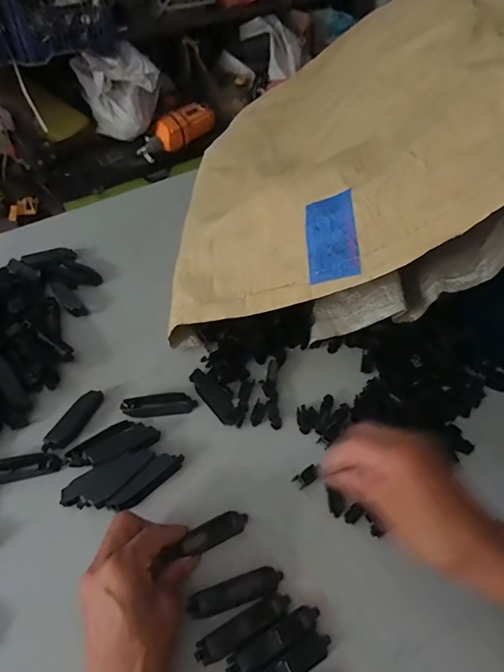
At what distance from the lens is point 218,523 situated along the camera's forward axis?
0.364 meters

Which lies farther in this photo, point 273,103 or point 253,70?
point 253,70

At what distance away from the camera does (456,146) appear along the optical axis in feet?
1.199

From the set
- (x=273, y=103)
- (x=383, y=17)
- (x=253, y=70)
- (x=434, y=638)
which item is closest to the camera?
(x=434, y=638)

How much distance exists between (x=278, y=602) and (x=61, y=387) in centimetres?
30.4

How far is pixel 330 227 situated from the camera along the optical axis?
41.0cm

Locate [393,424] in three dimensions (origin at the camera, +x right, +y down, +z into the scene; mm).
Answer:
(142, 89, 417)

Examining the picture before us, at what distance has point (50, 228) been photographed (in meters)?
0.632

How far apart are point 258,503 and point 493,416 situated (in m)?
0.257

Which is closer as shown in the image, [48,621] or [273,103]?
[48,621]

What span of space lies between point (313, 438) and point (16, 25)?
60.55 inches

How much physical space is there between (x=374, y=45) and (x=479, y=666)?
0.747 meters

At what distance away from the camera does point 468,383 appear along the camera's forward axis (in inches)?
17.74

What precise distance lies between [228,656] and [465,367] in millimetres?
363

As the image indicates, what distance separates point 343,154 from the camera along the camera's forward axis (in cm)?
45.6

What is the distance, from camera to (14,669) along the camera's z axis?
30.9 centimetres

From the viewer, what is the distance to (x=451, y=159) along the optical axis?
0.364 meters

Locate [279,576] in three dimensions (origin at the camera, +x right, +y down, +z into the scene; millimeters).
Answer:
(22, 196, 338)

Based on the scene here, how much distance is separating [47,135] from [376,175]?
4.989ft

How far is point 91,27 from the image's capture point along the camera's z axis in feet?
4.429

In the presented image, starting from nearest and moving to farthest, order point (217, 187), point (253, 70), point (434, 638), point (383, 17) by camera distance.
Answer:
point (434, 638) → point (217, 187) → point (383, 17) → point (253, 70)

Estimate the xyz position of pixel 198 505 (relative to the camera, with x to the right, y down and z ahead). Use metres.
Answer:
(-0.048, 0.151, 0.370)
